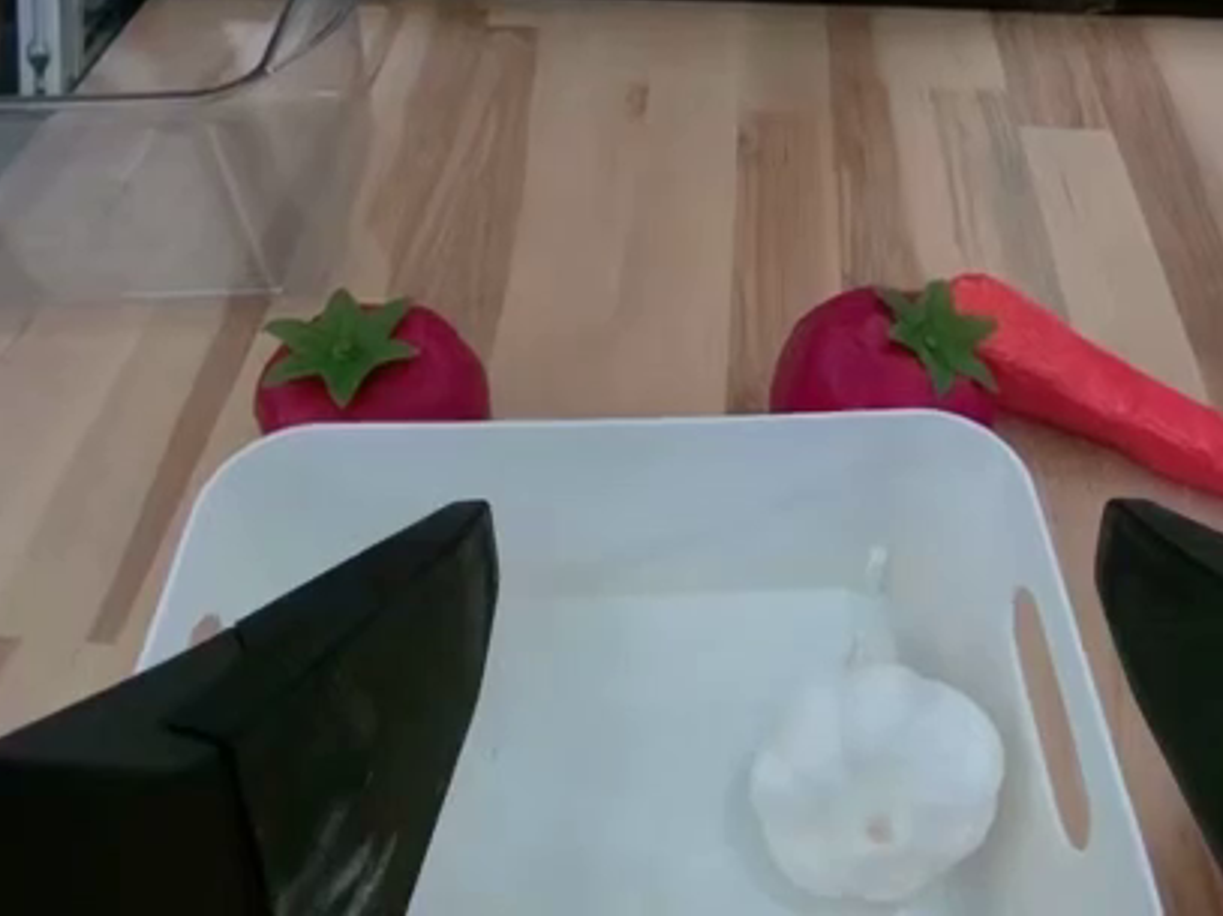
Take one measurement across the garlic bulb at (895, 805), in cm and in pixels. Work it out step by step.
Actual size ~ 4.9 cm
Endpoints: (794, 704), (953, 863)
Size in the image = sqrt((953 - 794)**2 + (863 - 704)**2) = 225 px
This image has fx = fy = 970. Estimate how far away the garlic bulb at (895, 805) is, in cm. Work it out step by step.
Depth = focal length * actual size / size in the image = 970 * 4.9 / 225 = 21.1 cm
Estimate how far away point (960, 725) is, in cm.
21.8
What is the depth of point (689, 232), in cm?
40.5
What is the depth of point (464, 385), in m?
0.290
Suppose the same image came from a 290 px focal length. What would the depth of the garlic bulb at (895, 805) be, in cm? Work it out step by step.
Depth = focal length * actual size / size in the image = 290 * 4.9 / 225 = 6.3 cm
